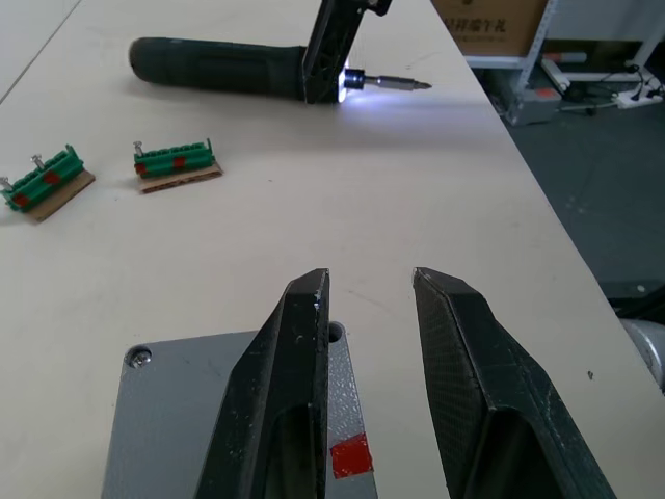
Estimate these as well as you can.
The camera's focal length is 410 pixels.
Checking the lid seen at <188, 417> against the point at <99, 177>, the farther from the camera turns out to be the point at <99, 177>.
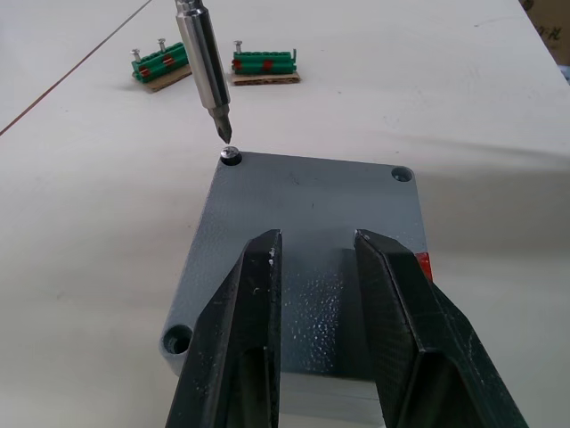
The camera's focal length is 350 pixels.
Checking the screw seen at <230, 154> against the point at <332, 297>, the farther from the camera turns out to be the screw seen at <230, 154>.
